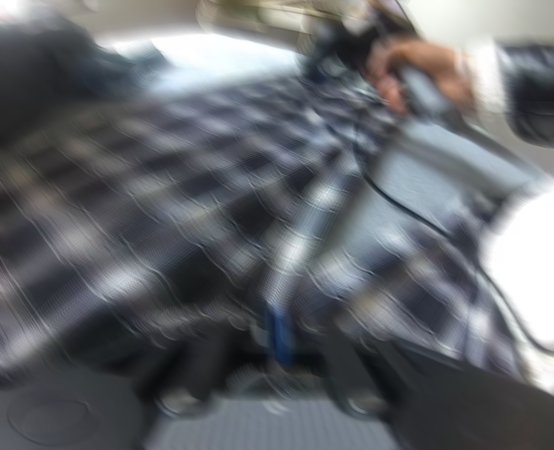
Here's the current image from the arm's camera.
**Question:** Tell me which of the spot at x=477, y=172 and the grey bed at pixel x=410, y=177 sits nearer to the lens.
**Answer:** grey bed at pixel x=410, y=177

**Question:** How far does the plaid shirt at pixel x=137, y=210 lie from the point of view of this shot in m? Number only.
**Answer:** 0.182

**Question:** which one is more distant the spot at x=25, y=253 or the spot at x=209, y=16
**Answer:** spot at x=209, y=16

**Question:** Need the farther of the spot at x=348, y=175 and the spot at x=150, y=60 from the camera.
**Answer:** spot at x=150, y=60

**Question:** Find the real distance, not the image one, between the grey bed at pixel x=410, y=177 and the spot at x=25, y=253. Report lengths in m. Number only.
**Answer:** 0.339

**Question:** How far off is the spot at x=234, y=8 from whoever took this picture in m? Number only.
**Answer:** 1.401

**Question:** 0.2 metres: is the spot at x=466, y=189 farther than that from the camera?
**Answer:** Yes.

